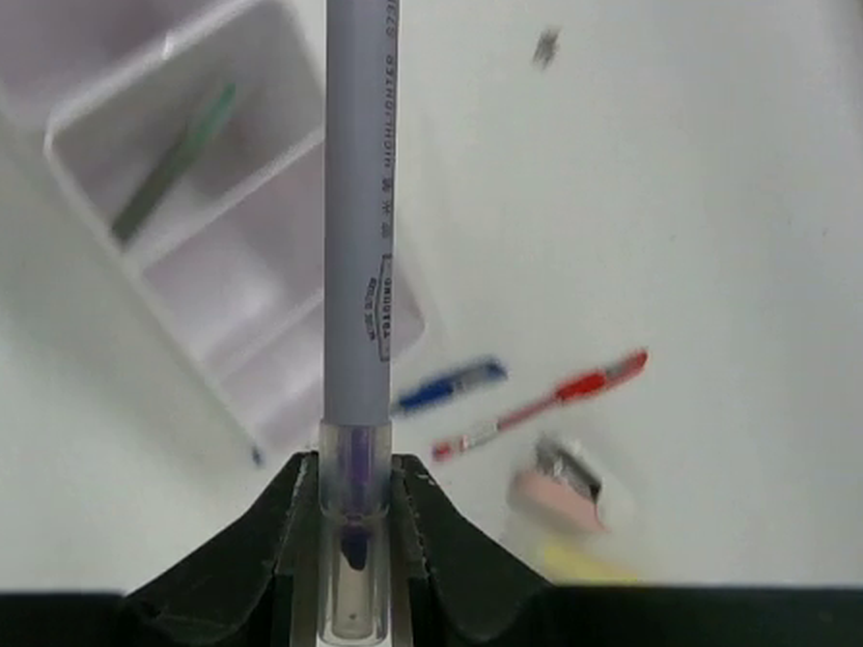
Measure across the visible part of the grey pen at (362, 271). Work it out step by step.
True size ≈ 1.1 cm
Edge pixels: (325, 271), (391, 272)
Size in the image = √((391 − 325)² + (272 − 271)²) = 66 px
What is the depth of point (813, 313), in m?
0.509
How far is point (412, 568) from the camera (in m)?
0.086
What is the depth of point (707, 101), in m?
0.474
